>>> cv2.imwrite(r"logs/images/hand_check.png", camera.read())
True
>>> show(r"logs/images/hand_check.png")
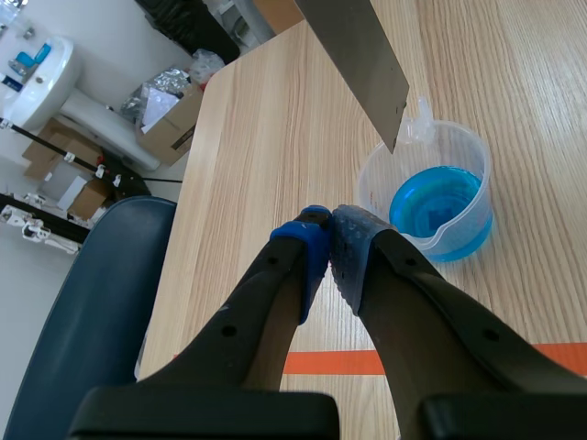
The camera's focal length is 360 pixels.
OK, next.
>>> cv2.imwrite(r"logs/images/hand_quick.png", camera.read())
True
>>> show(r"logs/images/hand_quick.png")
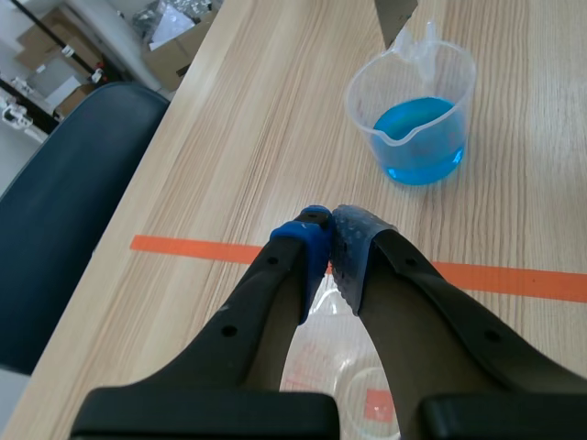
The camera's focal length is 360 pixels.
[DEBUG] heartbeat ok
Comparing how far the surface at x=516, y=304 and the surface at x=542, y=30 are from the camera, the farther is the surface at x=542, y=30.
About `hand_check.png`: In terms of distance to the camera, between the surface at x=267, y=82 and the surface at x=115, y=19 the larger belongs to the surface at x=115, y=19.
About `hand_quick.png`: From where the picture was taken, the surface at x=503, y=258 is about 0.26 m away.
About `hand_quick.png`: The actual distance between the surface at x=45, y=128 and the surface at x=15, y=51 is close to 0.75 m.
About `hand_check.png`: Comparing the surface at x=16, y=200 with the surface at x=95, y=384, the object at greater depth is the surface at x=16, y=200.
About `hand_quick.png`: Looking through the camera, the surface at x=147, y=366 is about 0.35 m away.
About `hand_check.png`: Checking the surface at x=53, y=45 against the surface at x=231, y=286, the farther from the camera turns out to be the surface at x=53, y=45.
